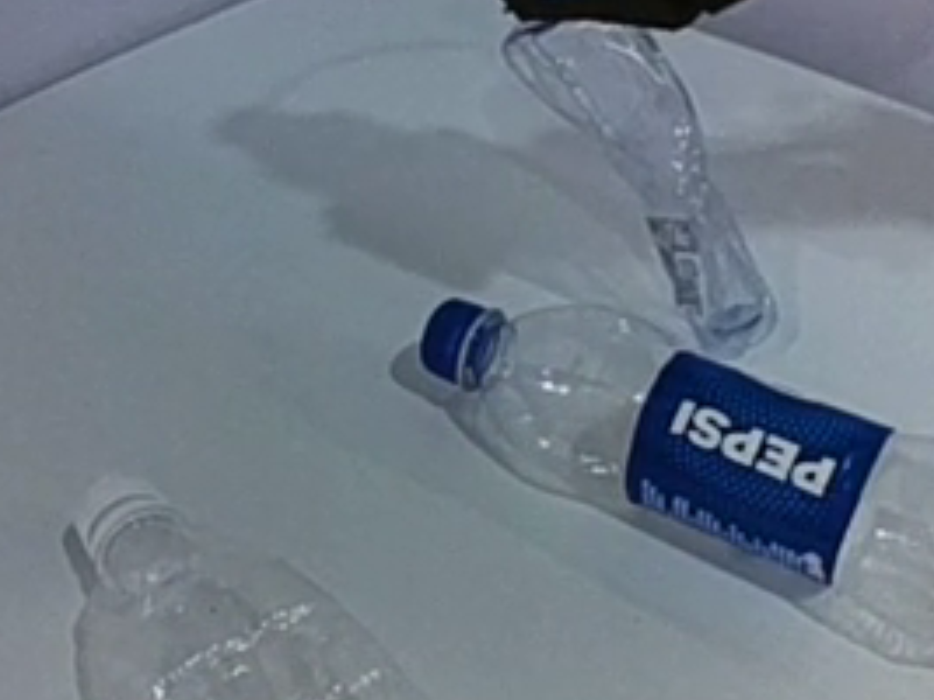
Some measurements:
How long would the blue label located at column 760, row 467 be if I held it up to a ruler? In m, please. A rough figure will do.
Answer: 0.07 metres
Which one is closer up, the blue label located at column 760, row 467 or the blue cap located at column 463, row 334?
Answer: The blue label
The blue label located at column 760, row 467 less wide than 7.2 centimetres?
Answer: Yes
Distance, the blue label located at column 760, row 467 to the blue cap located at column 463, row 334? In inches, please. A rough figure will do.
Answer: 5 inches
